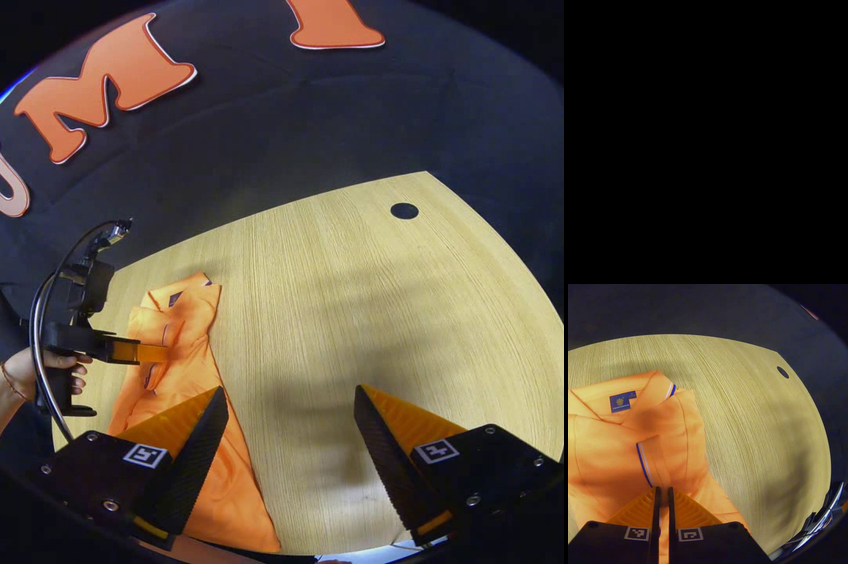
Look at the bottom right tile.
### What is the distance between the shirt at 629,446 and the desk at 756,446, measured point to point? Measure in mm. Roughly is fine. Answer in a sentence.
I'd say 194 mm.

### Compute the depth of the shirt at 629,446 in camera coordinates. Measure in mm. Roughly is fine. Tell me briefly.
144 mm, roughly.

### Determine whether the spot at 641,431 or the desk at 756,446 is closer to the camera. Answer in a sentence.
It's the spot at 641,431.

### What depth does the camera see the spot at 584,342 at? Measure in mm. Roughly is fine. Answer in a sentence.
I'd estimate 173 mm.

